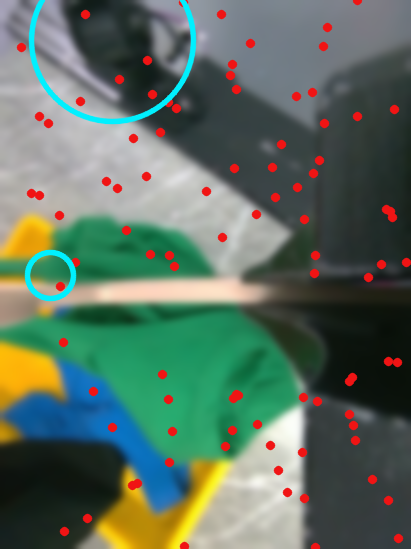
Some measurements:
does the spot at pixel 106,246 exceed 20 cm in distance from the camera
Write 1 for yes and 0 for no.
1
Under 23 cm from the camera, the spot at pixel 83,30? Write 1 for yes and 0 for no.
0
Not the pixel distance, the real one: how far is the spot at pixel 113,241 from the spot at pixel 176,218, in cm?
11.3 cm
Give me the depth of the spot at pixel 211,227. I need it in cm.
44.2 cm
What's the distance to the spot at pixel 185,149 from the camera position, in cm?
46.8 cm
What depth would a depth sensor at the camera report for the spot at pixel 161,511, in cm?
37.7 cm
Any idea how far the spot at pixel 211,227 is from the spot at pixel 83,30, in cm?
25.8 cm
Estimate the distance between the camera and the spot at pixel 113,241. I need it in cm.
36.8 cm
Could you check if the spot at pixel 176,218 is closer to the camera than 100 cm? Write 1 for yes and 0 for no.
1
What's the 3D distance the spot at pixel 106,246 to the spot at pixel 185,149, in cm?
19.3 cm
